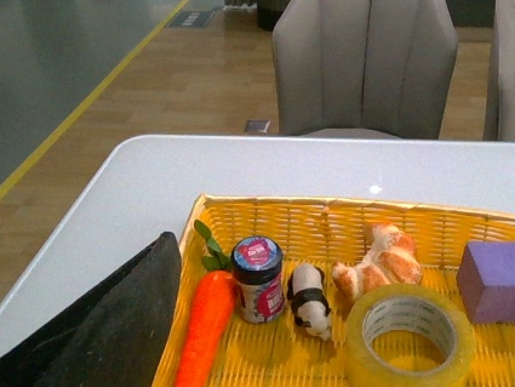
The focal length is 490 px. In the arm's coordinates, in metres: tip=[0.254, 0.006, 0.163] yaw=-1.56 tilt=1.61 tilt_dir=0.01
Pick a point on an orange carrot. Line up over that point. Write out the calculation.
Orange carrot: pixel (202, 345)
Going straight down, the gripper lands: below the image
Error right in the image: about -0.107 m
Error up in the image: about 0.216 m
Image right, in the arm's axes = (cos(yaw), sin(yaw)) = (cos(-1.56), sin(-1.56)) = (0.011, -1.000)
Image up, in the arm's axes = (-sin(yaw), cos(yaw)) = (1.000, 0.011)
Move = error right * image right + error up * image up = -0.107 * (0.011, -1.000) + 0.216 * (1.000, 0.011) = (0.215, 0.109) m
Target = tip + move = (0.254, 0.006) + (0.215, 0.109) = (0.469, 0.115) m
Length of the move = sqrt(0.215^2 + 0.109^2) = 0.241 m
Lined up before moving (within 0.02 m)? 0.241 >= 0.02, so no
